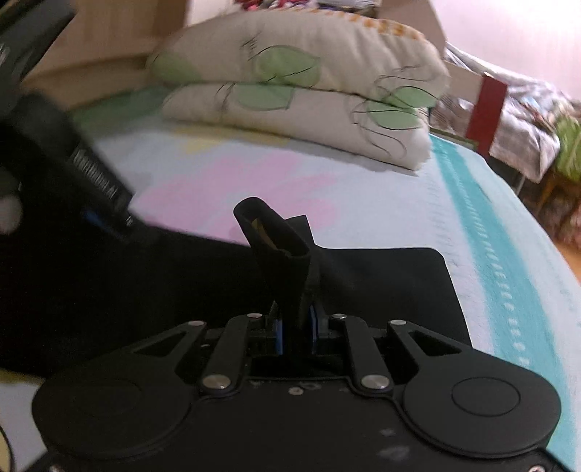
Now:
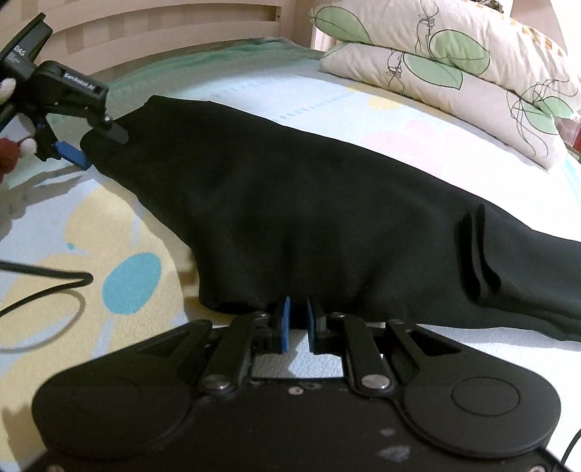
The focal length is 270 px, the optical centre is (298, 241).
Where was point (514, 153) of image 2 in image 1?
[362, 163]
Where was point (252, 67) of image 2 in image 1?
[103, 127]
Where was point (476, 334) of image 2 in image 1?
hidden
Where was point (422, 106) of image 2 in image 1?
[253, 135]
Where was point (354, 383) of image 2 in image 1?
on the gripper
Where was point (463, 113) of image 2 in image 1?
[297, 132]
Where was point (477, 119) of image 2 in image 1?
[313, 135]
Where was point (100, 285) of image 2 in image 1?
out of view
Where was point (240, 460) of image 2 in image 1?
on the gripper
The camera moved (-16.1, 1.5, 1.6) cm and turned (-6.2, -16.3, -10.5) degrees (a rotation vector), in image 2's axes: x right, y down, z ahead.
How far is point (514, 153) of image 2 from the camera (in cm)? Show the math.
In image 1: (362, 163)
Lens distortion: too large to triangulate
Depth ≈ 38.3 cm
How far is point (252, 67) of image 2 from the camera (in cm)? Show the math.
In image 1: (103, 127)
Lens distortion: too large to triangulate
Depth ≈ 57.3 cm
